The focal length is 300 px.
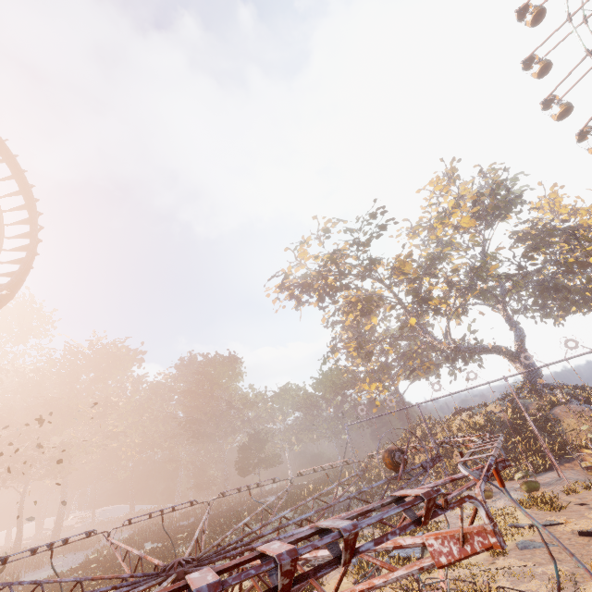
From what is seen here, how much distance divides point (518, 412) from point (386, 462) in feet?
90.8

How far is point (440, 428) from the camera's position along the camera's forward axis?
3366 cm

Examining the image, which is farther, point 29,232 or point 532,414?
point 532,414

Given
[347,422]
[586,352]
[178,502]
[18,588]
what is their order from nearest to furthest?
1. [586,352]
2. [18,588]
3. [347,422]
4. [178,502]

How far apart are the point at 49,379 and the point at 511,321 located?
7033 cm

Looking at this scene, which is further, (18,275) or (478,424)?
(478,424)

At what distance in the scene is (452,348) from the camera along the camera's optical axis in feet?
104

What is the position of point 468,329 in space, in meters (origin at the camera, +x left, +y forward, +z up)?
(-21.13, 36.25, -4.13)

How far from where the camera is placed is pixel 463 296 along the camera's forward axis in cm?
3306

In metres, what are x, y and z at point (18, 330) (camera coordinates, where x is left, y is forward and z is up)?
(50.07, 53.50, -6.27)

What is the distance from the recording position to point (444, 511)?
63.6 inches

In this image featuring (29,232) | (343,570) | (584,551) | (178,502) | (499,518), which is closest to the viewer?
(343,570)

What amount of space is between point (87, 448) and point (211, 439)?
68.6ft

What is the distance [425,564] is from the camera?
1.91 m

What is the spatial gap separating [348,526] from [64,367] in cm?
7342

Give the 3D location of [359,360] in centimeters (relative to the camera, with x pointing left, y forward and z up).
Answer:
(-1164, 5438, -1181)

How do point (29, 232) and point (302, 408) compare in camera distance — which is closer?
point (29, 232)

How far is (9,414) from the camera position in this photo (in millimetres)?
43062

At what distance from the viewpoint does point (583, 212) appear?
42.6 metres

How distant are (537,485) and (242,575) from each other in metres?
22.6

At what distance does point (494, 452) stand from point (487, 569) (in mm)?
11400

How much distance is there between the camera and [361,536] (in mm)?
16438

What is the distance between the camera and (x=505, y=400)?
92.8 ft
